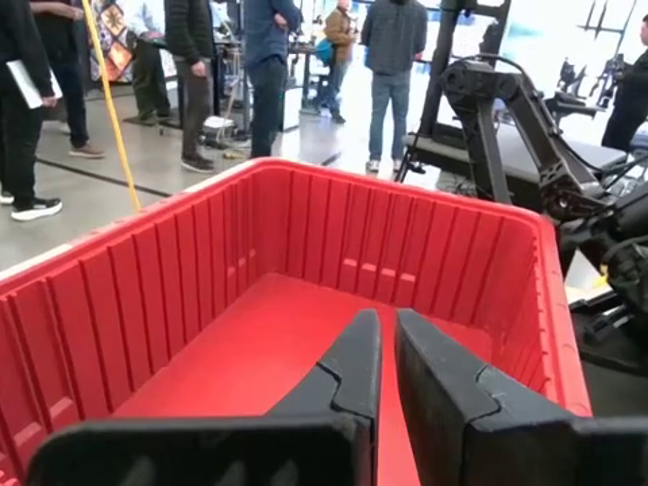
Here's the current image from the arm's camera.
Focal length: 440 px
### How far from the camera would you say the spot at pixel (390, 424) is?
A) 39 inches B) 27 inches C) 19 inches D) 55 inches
C

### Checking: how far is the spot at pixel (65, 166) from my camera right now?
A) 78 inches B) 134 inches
B

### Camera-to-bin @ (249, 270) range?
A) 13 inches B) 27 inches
B

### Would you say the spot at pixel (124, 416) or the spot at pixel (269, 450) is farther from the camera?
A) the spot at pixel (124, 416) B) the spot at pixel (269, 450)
A

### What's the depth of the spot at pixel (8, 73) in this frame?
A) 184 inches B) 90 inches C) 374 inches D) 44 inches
B

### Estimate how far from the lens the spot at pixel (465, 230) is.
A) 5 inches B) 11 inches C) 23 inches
C

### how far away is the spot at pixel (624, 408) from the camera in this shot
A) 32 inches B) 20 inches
B

